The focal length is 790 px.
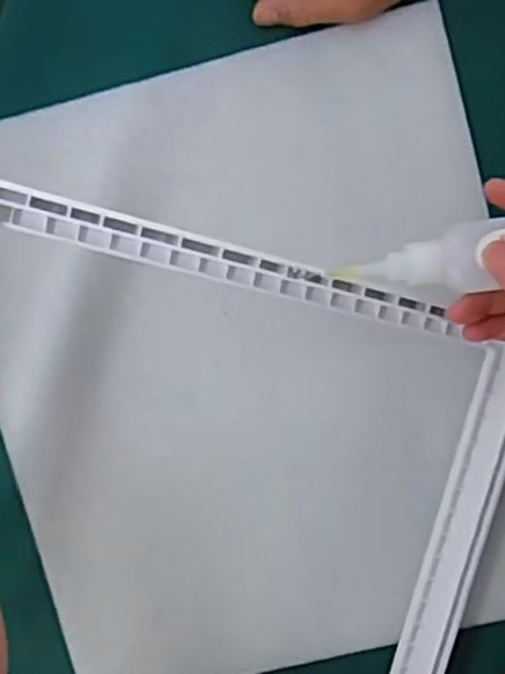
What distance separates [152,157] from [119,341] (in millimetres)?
113

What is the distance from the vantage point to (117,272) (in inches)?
19.18

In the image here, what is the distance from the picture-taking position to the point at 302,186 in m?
0.479

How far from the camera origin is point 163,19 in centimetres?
49.4

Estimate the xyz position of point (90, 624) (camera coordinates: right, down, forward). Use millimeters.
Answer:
(-104, 186, 507)

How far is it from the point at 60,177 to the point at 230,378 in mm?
157

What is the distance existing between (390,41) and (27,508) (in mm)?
359

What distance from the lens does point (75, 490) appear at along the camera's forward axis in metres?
0.503

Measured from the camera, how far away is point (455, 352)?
46.5cm

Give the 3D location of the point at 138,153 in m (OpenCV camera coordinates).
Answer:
(-0.067, -0.109, 0.485)

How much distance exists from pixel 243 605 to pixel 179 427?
0.402 feet

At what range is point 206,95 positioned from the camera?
479mm

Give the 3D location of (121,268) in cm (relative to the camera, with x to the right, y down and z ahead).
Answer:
(-7.9, -4.1, 48.7)

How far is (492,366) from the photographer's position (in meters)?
0.462

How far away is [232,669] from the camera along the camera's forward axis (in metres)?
0.504

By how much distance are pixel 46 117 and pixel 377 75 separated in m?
0.197

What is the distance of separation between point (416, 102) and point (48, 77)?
0.226m

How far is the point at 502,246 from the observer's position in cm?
36.9
